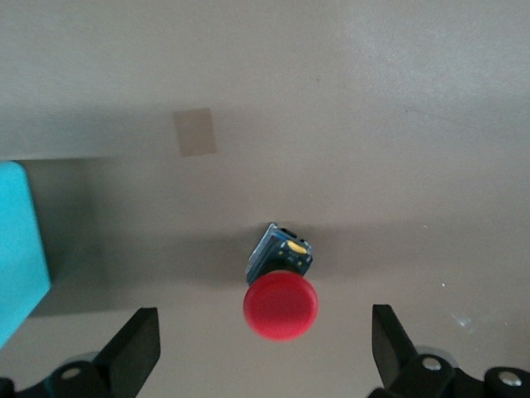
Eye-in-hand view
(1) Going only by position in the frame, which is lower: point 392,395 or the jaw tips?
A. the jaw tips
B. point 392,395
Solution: B
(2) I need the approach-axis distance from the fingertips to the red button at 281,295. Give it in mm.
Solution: 17 mm
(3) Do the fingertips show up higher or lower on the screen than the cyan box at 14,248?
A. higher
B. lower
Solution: B
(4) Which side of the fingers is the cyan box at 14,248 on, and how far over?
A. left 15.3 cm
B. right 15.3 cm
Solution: A
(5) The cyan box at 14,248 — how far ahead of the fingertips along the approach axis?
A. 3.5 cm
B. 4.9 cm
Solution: B
